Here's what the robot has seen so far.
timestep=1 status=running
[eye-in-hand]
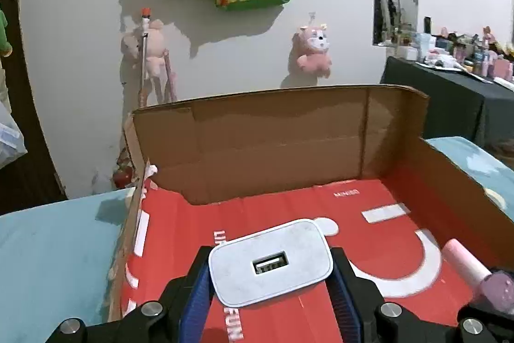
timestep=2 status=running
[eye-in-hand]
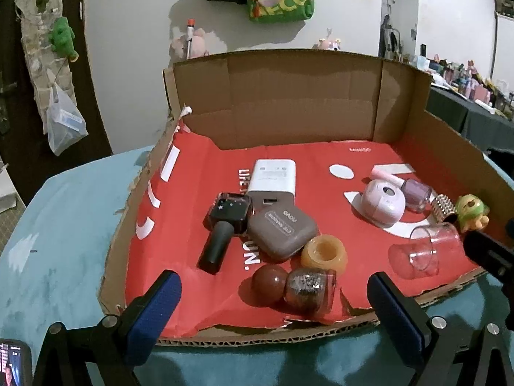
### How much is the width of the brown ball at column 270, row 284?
0.9 in.

